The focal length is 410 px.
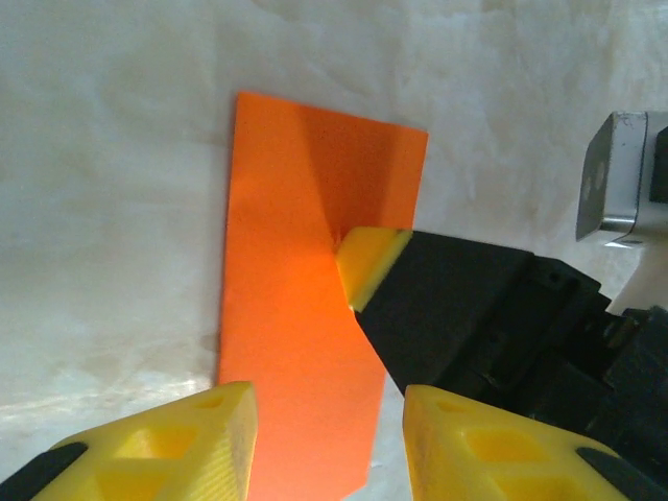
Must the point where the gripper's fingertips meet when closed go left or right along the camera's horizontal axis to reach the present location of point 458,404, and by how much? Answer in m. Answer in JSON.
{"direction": "right", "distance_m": 0.025}

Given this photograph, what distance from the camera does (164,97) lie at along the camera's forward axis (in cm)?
11.4

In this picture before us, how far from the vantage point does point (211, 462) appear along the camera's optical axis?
0.203ft

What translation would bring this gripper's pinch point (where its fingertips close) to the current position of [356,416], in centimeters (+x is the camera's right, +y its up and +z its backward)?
(1.4, -4.9, -11.7)

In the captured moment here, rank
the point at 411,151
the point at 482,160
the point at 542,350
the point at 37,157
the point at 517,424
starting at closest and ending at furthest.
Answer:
the point at 517,424
the point at 37,157
the point at 542,350
the point at 411,151
the point at 482,160

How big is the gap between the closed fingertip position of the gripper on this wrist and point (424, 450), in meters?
0.024

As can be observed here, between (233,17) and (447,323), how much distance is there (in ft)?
0.369

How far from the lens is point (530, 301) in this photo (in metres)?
0.126

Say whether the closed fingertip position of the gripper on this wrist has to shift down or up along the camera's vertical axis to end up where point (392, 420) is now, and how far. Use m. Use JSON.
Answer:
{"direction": "down", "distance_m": 0.061}

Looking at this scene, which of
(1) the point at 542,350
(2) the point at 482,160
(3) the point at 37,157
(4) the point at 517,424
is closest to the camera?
(4) the point at 517,424

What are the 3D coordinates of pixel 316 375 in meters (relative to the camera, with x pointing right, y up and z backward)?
(-0.005, -0.054, -0.184)

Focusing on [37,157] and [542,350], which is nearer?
[37,157]

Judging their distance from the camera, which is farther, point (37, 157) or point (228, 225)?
point (228, 225)

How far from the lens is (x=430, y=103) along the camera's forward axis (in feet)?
0.610

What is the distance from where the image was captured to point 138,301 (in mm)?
124

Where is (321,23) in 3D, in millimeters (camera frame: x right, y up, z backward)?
(-2, 79, -140)

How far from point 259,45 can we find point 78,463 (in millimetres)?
119

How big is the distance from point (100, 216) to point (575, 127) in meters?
0.311

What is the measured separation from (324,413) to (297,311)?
0.061 m

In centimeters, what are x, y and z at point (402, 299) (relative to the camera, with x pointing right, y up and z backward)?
(2.5, -1.5, -13.5)

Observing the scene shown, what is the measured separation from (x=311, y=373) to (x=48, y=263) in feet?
0.366

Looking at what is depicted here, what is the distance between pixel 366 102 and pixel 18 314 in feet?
0.441

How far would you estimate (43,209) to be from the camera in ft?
0.338

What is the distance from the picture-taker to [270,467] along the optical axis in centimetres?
18.1

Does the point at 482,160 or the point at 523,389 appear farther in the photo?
the point at 482,160

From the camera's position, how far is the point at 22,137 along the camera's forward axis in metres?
0.097

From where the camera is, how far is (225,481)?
70 mm
